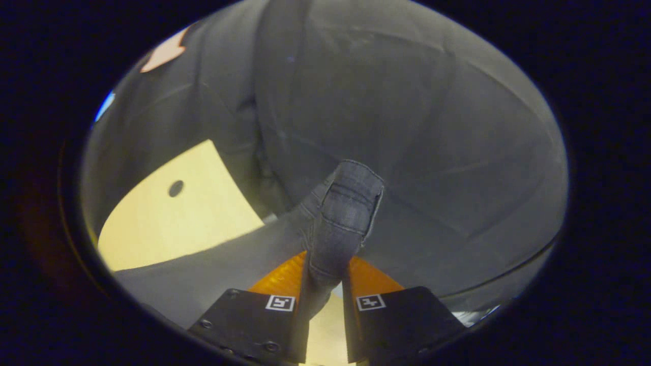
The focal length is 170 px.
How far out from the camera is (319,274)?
12.2 cm

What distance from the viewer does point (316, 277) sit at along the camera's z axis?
12.2cm

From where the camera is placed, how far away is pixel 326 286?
0.121m
